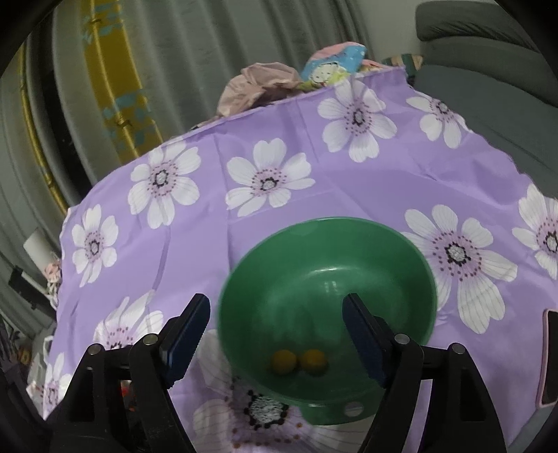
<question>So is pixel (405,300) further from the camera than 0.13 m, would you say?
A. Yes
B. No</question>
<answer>A</answer>
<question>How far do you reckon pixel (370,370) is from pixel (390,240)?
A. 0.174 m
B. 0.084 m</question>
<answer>A</answer>
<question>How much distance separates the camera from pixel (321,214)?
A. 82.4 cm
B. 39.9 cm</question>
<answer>B</answer>
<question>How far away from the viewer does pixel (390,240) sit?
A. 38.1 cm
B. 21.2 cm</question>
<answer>B</answer>
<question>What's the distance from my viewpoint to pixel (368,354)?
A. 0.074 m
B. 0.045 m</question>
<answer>A</answer>
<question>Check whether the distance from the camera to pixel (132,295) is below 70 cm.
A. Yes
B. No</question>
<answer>A</answer>
